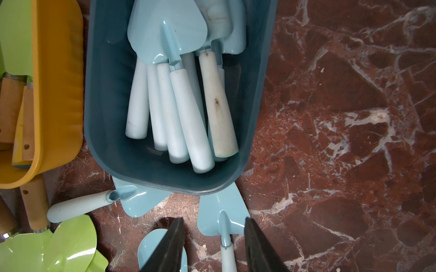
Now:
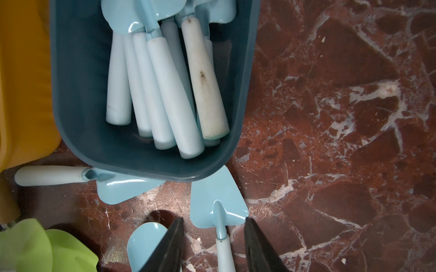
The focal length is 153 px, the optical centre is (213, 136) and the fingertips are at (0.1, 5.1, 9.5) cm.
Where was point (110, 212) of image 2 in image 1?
[122, 218]
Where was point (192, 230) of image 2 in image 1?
[198, 237]
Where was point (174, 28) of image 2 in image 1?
[192, 57]
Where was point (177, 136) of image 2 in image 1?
[191, 154]
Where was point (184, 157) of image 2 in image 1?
[197, 172]
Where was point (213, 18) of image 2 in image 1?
[225, 49]
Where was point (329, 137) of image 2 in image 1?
[326, 156]
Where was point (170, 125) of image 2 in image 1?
[186, 143]
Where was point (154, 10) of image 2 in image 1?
[178, 46]
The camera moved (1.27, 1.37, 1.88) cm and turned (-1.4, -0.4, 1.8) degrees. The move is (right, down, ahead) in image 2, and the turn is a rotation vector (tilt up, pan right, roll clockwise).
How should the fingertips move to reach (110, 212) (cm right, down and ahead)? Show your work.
Match in image 1: (122, 218)
Lens distortion: small
Corrected for the turn = (122, 218) rotated by (1.4, 0.4, -1.8) degrees = (127, 216)
Disparity in x = 127 - 110 = 17 px
Pixels from centre = 127 - 213 = -86 px
Depth = (focal length * move right - pixels from centre * move ahead) / disparity = (153 * 1.27 - (-86) * 1.88) / 17 = (194.31 - (-161.68)) / 17 = 355.99 / 17 = 20.9 cm
Right of the camera: about -14.1 cm
Down from the camera: about 9.7 cm
From the fingertips = (right, down, depth) - fingertips = (-14.1, 9.7, 20.9) - (0.1, 5.1, 9.5) = (-14.2, 4.6, 11.4) cm
Would closing now pinch that exact spot? no
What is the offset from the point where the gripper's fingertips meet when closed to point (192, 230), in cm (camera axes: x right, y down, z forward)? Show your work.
Match in image 1: (198, 237)
Lens distortion: small
Corrected for the turn = (198, 237) rotated by (1.4, 0.4, -1.8) degrees = (202, 232)
Disparity in x = 202 - 192 = 10 px
Pixels from centre = 202 - 213 = -11 px
Depth = (focal length * move right - pixels from centre * move ahead) / disparity = (153 * 1.27 - (-11) * 1.88) / 10 = (194.31 - (-20.68)) / 10 = 214.99 / 10 = 21.5 cm
Right of the camera: about -2.9 cm
Down from the camera: about 12.4 cm
From the fingertips = (right, down, depth) - fingertips = (-2.9, 12.4, 21.5) - (0.1, 5.1, 9.5) = (-3.0, 7.3, 12.0) cm
Would closing now pinch that exact spot? no
